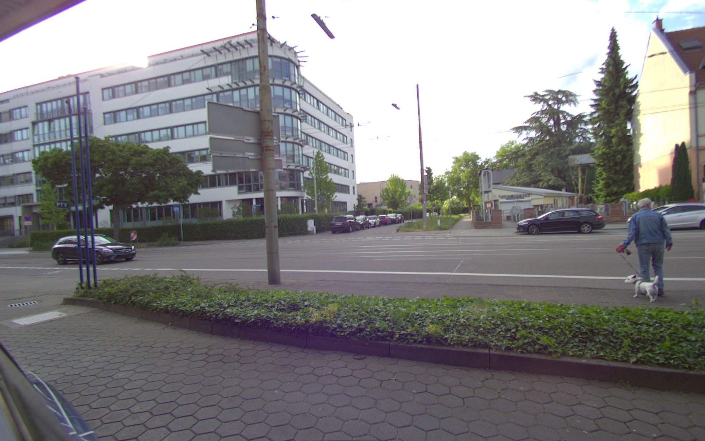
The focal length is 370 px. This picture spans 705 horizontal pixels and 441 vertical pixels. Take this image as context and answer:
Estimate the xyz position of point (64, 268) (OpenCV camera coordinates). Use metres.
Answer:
(-13.87, 2.34, 17.95)

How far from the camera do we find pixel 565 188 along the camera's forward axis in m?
68.3

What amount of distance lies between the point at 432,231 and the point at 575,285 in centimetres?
2187

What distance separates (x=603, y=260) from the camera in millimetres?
10738

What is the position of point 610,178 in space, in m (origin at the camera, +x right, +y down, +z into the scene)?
(27.97, -4.23, 38.91)

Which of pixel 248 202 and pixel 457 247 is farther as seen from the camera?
pixel 248 202

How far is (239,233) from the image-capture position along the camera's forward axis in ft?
107

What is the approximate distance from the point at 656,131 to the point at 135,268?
134 ft

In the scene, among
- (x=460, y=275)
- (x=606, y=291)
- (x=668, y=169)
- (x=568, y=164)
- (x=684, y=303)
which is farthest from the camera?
(x=568, y=164)

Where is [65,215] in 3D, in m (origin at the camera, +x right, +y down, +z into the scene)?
(-33.15, -0.43, 43.13)

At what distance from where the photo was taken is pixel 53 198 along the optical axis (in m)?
42.8

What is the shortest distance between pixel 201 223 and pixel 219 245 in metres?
12.5

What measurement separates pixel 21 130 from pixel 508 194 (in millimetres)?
67706

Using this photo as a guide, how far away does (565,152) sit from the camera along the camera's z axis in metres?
68.8

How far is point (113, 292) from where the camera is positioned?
6947 millimetres

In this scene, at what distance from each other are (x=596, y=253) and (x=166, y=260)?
18.8m

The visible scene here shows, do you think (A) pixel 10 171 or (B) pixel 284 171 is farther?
(A) pixel 10 171

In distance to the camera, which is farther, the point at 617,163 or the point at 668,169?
the point at 617,163

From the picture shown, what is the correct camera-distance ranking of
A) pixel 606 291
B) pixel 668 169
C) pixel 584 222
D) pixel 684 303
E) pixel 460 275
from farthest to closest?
pixel 668 169, pixel 584 222, pixel 460 275, pixel 606 291, pixel 684 303

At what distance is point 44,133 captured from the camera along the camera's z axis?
5111 centimetres

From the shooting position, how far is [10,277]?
15862 millimetres

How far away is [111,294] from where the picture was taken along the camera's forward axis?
7001mm

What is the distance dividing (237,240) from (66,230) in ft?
95.9
